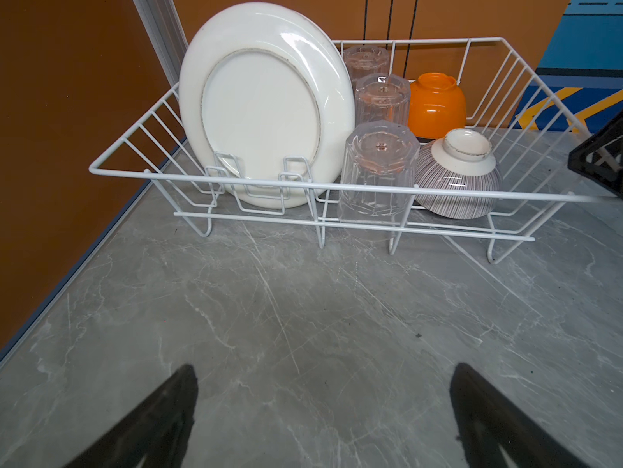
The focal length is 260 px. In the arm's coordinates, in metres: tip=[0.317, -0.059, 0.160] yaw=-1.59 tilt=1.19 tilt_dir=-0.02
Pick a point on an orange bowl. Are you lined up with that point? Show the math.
Orange bowl: pixel (437, 114)
Spot straight below the gripper: (324, 433)
Offset right in the image: about 0.170 m
Offset up in the image: about 0.348 m
Image right, in the arm's axes = (cos(yaw), sin(yaw)) = (cos(-1.59), sin(-1.59)) = (-0.019, -1.000)
Image up, in the arm's axes = (-sin(yaw), cos(yaw)) = (1.000, -0.019)
Move = offset right * image right + offset up * image up = 0.170 * (-0.019, -1.000) + 0.348 * (1.000, -0.019) = (0.345, -0.177) m
Goal = tip + move = (0.317, -0.059) + (0.345, -0.177) = (0.662, -0.236) m
Length of the move = sqrt(0.345^2 + (-0.177)^2) = 0.388 m
Lined up (within 0.02 m)? 0.388 >= 0.02, so no
